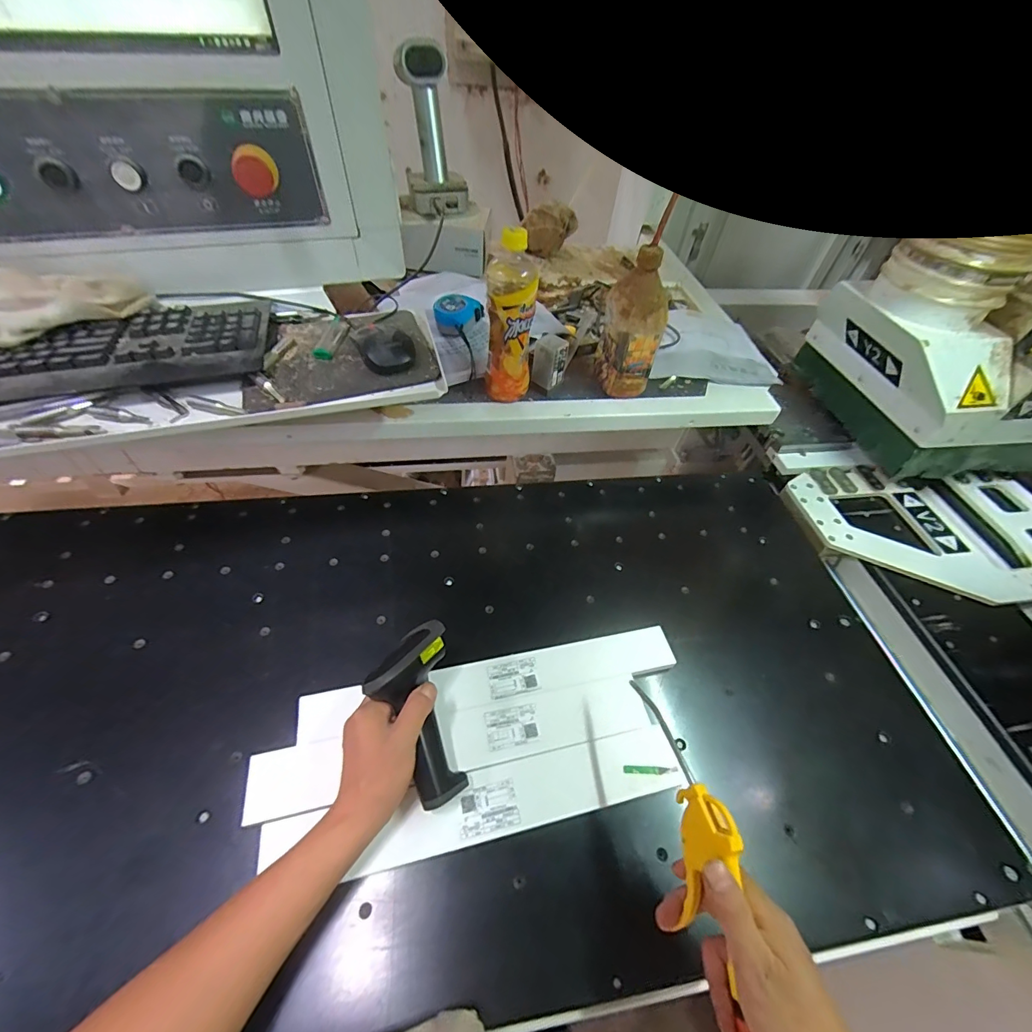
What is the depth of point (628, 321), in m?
0.583
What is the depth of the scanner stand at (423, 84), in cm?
55.8
